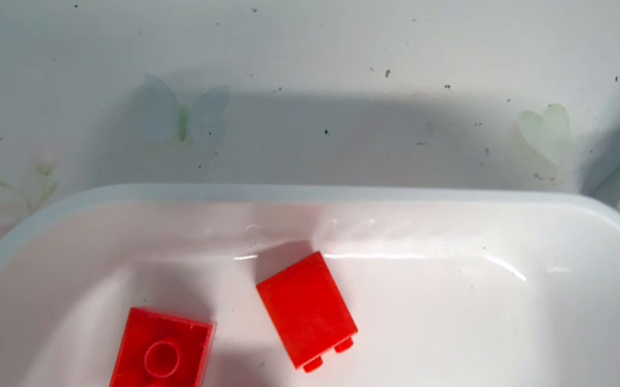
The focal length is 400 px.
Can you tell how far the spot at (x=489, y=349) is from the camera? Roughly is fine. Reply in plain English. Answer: Maybe 19 cm.
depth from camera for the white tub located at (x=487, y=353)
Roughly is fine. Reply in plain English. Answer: Depth: 19 cm.
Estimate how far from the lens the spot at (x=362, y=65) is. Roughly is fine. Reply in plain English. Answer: 22 cm, roughly.
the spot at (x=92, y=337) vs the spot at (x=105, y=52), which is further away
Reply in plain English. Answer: The spot at (x=105, y=52) is further away.
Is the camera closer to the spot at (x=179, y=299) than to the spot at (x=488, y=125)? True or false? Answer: true
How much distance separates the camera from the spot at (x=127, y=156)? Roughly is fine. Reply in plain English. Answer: The spot at (x=127, y=156) sits about 19 cm away.
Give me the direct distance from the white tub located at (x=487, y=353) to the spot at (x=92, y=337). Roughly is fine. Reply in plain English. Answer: roughly 18 cm
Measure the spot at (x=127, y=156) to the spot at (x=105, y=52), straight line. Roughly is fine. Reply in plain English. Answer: I get 5 cm.
